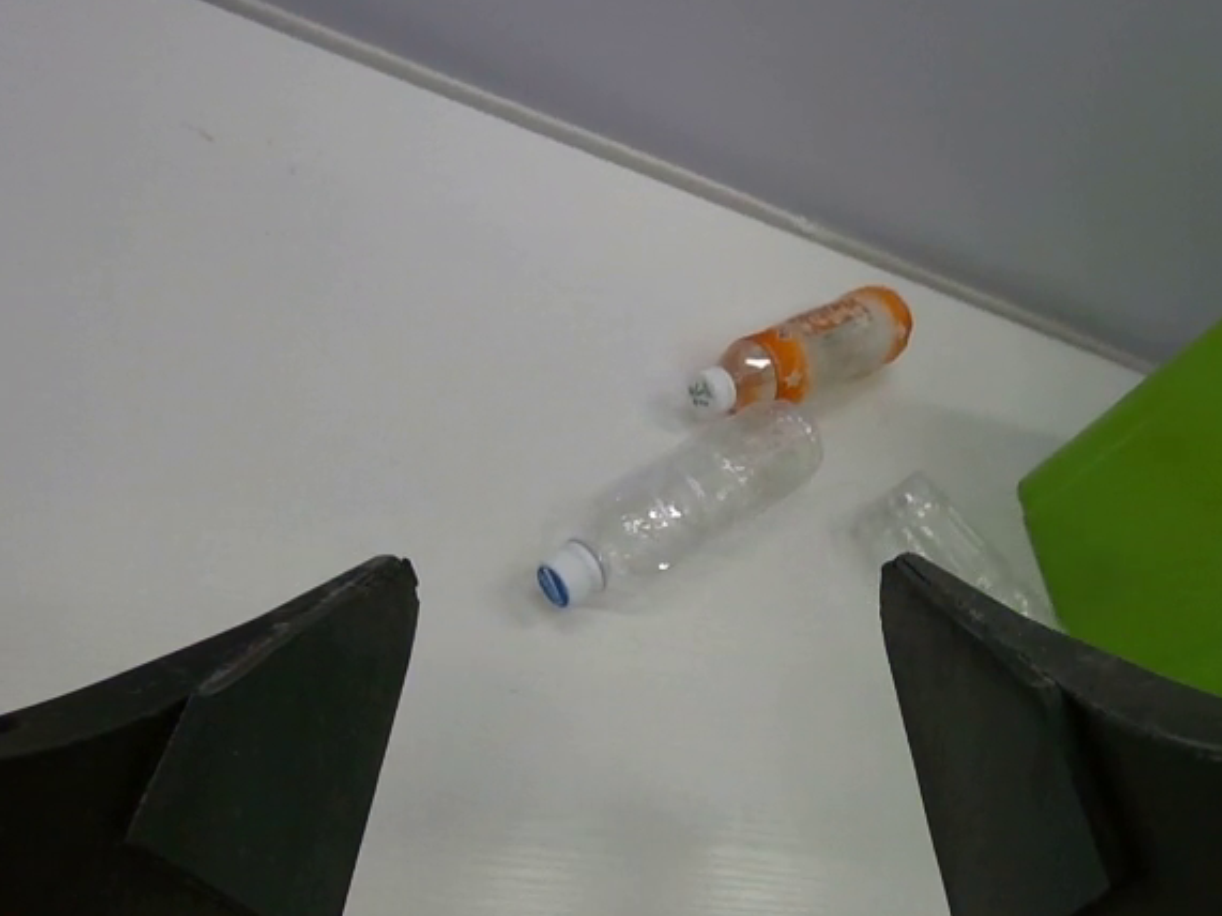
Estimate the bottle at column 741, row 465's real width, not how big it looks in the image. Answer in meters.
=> 0.053 m
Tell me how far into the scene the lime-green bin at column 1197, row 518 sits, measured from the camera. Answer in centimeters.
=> 55.4 cm
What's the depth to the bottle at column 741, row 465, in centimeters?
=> 50.4 cm
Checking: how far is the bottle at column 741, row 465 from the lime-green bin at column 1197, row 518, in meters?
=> 0.314 m
